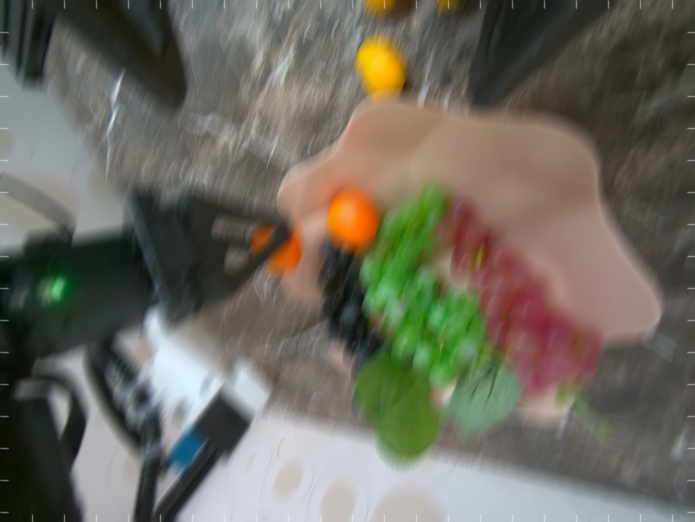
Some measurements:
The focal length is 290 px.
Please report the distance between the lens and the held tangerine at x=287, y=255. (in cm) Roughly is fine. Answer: Its depth is about 23 cm.
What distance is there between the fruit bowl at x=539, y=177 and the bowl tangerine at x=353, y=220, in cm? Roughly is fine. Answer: Just about 12 cm.
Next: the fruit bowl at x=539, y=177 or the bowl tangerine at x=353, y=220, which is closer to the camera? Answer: The fruit bowl is nearer.
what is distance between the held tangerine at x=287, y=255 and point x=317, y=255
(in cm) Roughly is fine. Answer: About 6 cm, straight-line.
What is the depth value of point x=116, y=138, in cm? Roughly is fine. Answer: Depth: 42 cm.
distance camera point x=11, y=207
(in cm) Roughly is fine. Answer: Roughly 43 cm from the viewpoint.
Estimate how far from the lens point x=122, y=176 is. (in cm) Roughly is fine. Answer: The camera is 46 cm from point x=122, y=176.
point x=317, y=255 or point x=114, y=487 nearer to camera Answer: It looks like point x=317, y=255 is nearer.
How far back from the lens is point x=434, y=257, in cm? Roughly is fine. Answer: The depth is 27 cm.
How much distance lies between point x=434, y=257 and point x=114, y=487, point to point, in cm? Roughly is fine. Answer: I get 65 cm.
